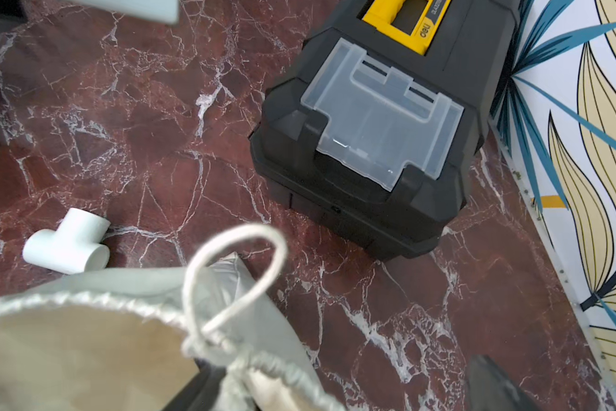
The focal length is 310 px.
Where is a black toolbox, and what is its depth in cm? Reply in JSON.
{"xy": [367, 137], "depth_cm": 25.5}
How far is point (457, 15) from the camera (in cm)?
34.3
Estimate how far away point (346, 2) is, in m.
0.317
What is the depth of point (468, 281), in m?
0.427
